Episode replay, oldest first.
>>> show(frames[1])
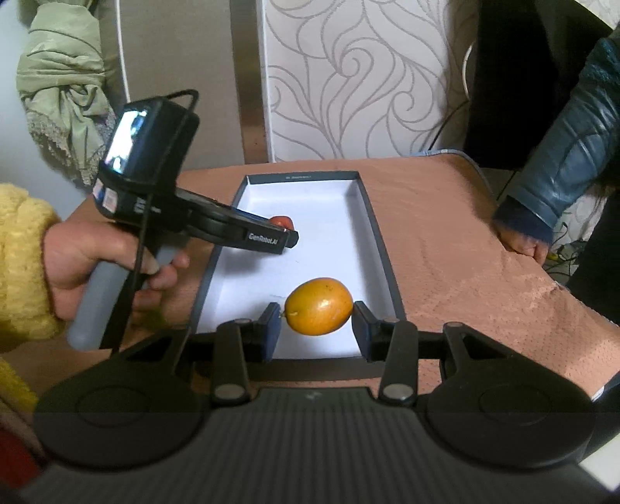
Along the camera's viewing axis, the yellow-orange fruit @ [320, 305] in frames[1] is 5.3 inches out.
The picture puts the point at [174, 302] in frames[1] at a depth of 11.0 inches.
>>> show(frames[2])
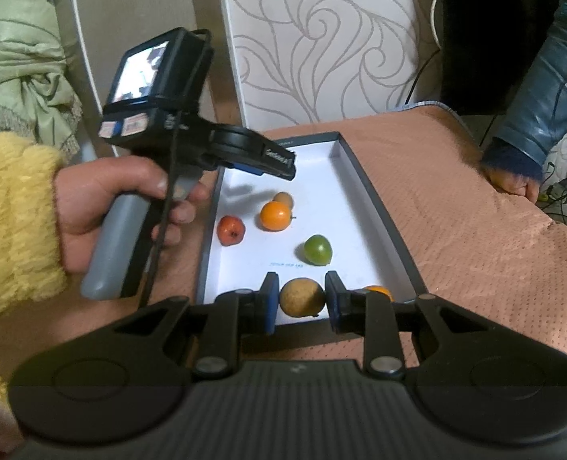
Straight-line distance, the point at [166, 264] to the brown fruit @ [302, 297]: 9.1 inches.
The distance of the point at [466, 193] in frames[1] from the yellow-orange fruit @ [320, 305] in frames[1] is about 17.3 inches.
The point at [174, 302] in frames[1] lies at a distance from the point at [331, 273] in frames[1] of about 6.9 inches.
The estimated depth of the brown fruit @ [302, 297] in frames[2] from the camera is 5.1 inches.
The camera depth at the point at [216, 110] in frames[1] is 22.1 inches.
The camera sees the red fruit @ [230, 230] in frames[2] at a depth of 12.1 inches.
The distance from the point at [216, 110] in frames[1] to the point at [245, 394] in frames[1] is 24.8 inches.
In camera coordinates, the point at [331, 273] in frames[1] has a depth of 12.3 inches.
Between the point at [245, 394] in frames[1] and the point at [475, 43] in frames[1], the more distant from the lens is the point at [475, 43] in frames[1].
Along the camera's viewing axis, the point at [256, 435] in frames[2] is 1.6 inches out.
